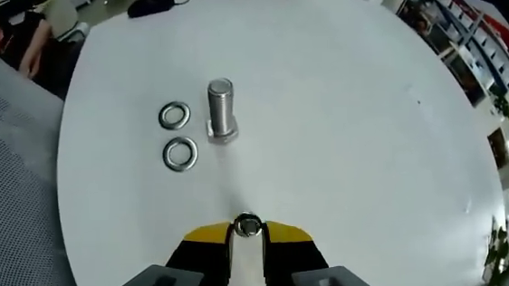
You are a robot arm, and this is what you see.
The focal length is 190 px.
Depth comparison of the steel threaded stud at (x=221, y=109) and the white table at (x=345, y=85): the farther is the white table.
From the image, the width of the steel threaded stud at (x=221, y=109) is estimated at 2 centimeters.
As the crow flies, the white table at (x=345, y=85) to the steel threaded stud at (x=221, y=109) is 20 centimeters.
